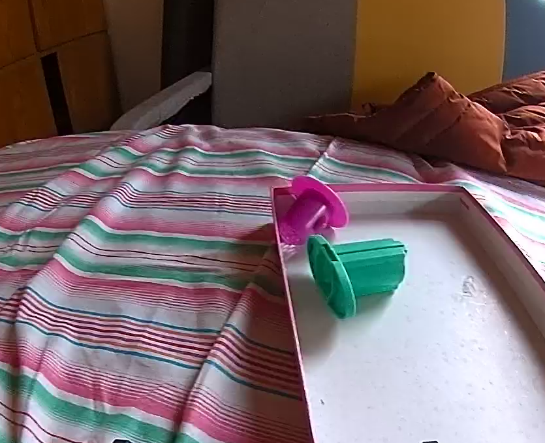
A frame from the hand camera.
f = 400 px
**Tell me the distance from the camera to the surface at 120,38. No need to be exact. Tell me briefly.**
Roughly 52 in.

**Distance, the surface at 247,332 to the surface at 420,424? No need to be exact. Tell me briefly.**
Just about 5 in.

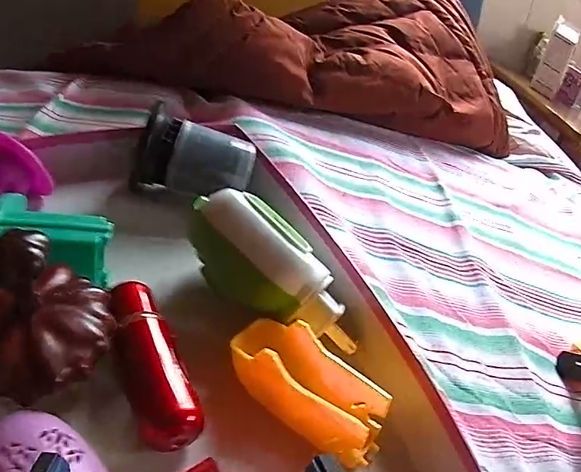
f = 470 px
**Tell me the distance from the camera to the surface at 550,443. No need to be exact. Tell me briefly.**
Roughly 9 in.

**Distance, the surface at 535,80 to the surface at 550,443? No need to be exact. Tell me briefly.**
Just about 47 in.

